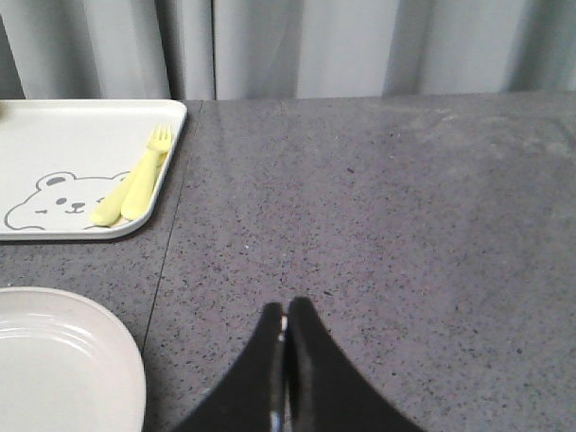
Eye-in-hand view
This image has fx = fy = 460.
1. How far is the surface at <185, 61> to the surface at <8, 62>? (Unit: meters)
I'd say 0.227 meters.
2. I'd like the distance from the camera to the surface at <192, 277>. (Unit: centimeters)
Roughly 35.5 centimeters.
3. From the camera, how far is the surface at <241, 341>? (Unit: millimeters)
Approximately 307 millimeters.
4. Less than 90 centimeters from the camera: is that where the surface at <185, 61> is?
yes
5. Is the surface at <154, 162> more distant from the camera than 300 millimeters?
yes
